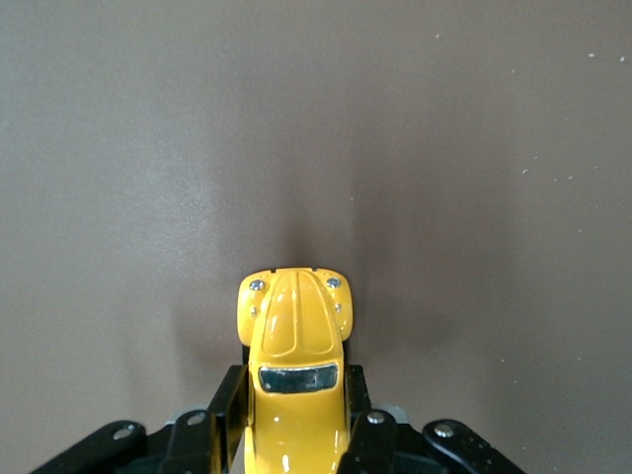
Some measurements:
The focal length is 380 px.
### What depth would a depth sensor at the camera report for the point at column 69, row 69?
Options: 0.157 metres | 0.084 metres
0.157 metres

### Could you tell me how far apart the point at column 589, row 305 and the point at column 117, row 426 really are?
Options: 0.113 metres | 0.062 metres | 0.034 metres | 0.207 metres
0.207 metres

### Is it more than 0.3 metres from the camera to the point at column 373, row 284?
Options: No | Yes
No

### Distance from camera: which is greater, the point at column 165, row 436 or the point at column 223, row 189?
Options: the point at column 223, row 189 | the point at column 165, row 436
the point at column 223, row 189

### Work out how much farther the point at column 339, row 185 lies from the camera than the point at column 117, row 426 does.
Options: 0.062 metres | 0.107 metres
0.062 metres

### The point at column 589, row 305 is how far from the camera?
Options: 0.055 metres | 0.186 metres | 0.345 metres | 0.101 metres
0.186 metres

